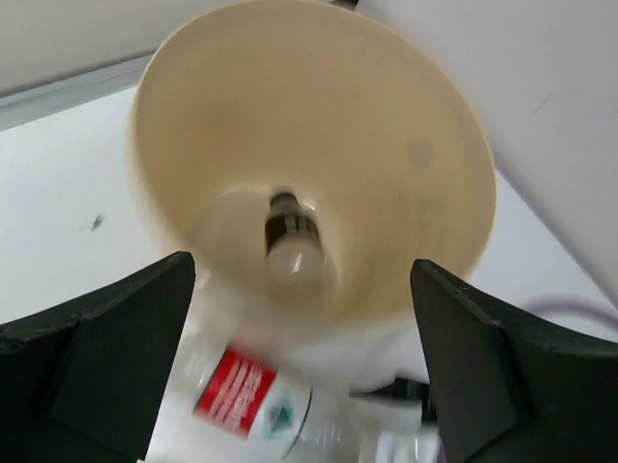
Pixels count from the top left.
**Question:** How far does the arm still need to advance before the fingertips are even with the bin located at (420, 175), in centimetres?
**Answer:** around 16.3 cm

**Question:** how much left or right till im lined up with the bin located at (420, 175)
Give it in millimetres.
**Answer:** right by 91 mm

